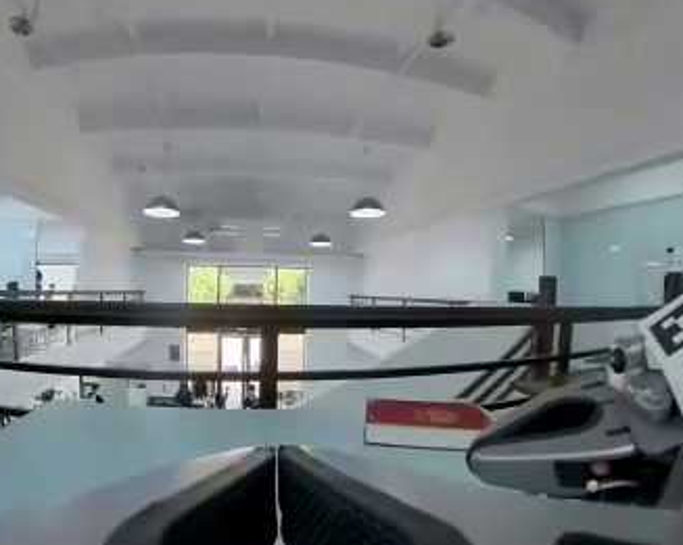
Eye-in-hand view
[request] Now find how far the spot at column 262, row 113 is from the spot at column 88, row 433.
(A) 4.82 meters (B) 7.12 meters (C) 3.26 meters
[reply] (A)
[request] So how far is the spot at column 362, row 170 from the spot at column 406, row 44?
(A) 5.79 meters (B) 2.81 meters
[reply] (B)
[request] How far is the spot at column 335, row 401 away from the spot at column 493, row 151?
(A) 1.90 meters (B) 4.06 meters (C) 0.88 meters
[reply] (B)
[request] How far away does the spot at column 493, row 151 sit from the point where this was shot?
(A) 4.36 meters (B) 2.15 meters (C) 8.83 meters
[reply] (A)
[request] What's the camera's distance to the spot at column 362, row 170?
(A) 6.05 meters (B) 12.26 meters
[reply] (A)
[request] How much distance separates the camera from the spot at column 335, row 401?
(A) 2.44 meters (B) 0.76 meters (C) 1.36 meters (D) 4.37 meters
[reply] (A)
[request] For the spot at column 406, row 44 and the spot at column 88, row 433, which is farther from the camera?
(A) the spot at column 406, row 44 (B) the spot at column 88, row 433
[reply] (A)
